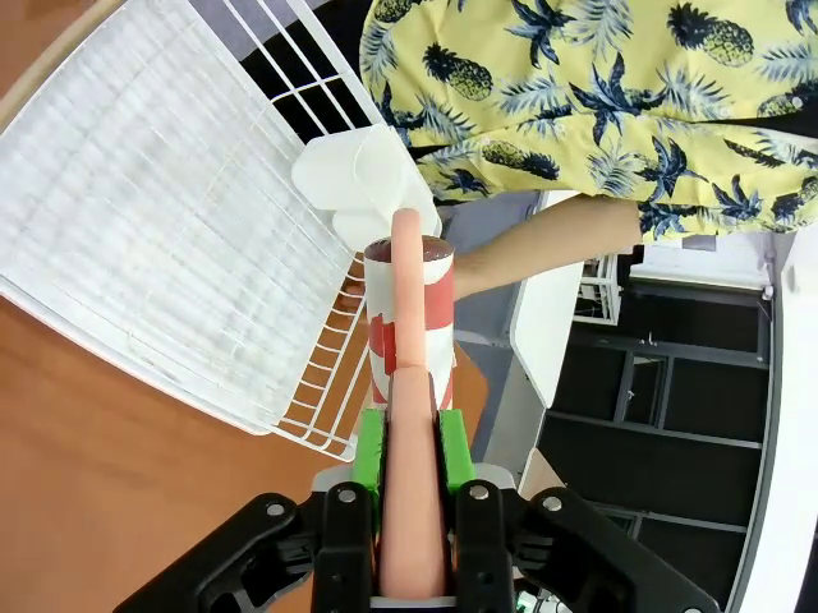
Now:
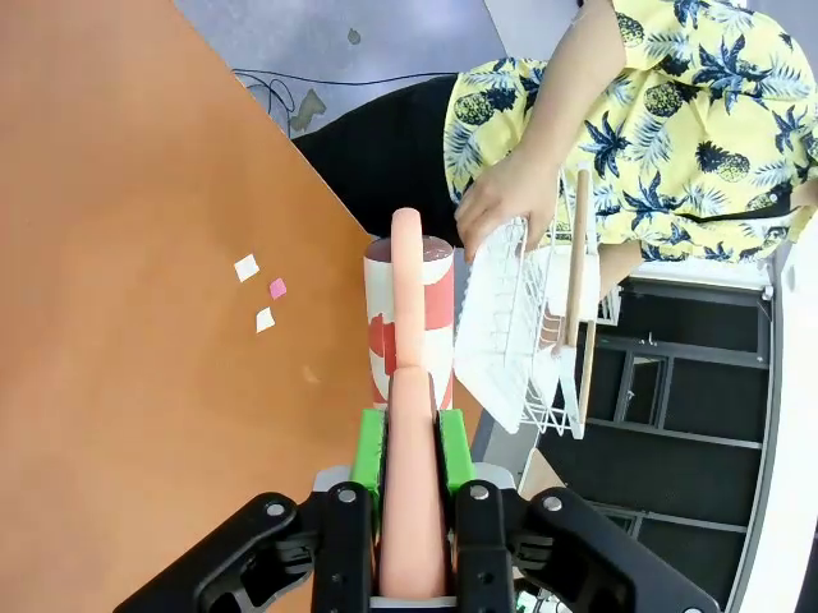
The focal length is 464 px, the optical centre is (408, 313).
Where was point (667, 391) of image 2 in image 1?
[667, 391]
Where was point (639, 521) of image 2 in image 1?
[639, 521]
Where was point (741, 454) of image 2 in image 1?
[741, 454]
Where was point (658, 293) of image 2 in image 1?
[658, 292]
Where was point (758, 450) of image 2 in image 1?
[758, 450]
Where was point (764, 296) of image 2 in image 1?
[764, 296]
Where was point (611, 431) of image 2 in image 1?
[611, 431]
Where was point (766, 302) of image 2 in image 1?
[766, 302]
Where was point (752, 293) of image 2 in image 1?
[752, 293]
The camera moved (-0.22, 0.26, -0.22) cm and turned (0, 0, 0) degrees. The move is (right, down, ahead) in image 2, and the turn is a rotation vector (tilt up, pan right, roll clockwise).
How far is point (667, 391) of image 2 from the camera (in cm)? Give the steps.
Match in image 1: (667, 391)
Lens distortion: too large to triangulate
Depth by eye ≈ 434.7 cm
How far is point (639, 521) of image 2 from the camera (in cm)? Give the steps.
Match in image 1: (639, 521)
Lens distortion: too large to triangulate
Depth by eye ≈ 385.2 cm
